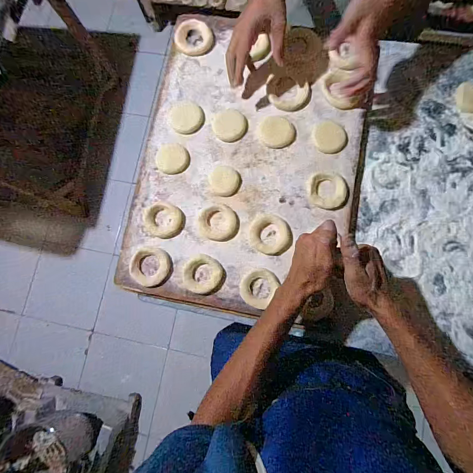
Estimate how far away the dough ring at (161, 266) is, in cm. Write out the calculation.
Endpoints: (129, 267), (172, 267)
Physical span ≈ 8.2 cm
Span in pixels = 172 - 129 = 43 px
Focal length ≈ 290 px
Distance from the camera = focal length × physical span / span in pixels = 290 × 8.2 / 43 = 55.3 cm
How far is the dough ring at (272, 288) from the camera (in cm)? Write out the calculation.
Endpoints: (268, 269), (247, 304)
Physical span ≈ 7.1 cm
Span in pixels = √((268 - 247)² + (304 - 269)²) = 41 px
Distance from the camera = focal length × physical span / span in pixels = 290 × 7.1 / 41 = 50.2 cm
